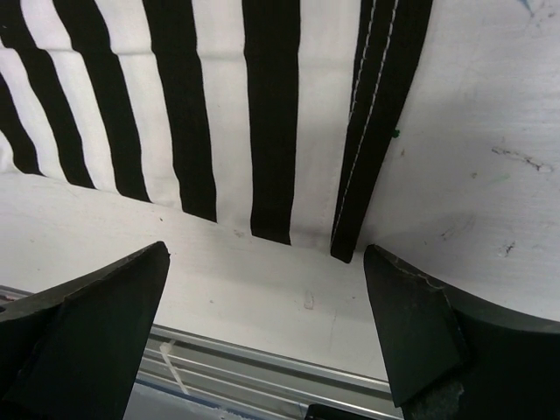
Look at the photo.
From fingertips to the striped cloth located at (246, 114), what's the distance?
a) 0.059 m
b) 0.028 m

a

